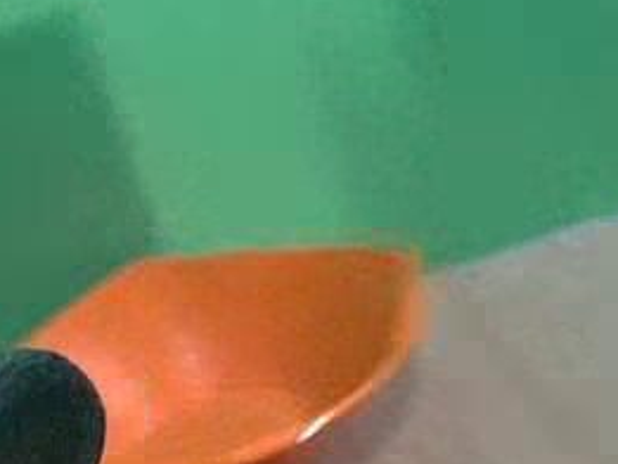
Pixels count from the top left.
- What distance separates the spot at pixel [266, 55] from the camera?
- 47.2 centimetres.
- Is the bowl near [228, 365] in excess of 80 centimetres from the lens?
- No.
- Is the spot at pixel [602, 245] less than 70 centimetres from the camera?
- Yes.
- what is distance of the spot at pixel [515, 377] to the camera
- 40.6 centimetres.
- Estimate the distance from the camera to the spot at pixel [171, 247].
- 48.9 centimetres.
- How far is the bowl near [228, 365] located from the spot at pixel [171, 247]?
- 7.3 centimetres.
